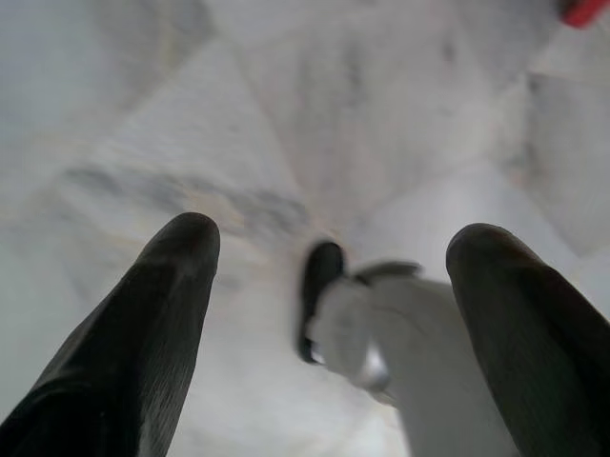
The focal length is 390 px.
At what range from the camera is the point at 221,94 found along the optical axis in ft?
2.005

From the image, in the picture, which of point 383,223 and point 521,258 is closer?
point 521,258

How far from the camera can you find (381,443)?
64.4 cm

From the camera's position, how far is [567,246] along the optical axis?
0.692m

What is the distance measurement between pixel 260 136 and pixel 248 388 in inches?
16.04

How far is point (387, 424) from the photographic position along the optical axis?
0.644 metres

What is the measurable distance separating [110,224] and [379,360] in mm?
509

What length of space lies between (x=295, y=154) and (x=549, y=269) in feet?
1.860

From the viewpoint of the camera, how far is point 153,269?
71 millimetres

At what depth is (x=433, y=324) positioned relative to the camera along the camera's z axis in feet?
0.577

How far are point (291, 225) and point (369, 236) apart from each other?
131 mm

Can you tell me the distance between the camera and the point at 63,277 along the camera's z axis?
59.8 centimetres

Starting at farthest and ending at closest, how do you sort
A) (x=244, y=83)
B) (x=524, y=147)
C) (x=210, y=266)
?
(x=524, y=147) > (x=244, y=83) > (x=210, y=266)

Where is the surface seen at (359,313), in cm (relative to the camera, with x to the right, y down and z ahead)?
(3.8, 6.3, 27.8)

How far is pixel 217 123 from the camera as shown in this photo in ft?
2.005

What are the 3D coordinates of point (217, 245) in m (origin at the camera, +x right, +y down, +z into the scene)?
(-0.024, 0.005, 0.105)

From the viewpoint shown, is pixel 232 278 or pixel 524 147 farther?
pixel 524 147

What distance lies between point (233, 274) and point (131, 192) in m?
0.205

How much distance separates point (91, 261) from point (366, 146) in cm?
47.5

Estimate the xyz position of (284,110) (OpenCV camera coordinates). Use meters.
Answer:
(-0.037, -0.187, 0.623)

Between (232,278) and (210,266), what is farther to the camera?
(232,278)

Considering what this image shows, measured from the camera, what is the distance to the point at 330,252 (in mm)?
615

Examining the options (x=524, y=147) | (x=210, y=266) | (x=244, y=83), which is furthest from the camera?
(x=524, y=147)
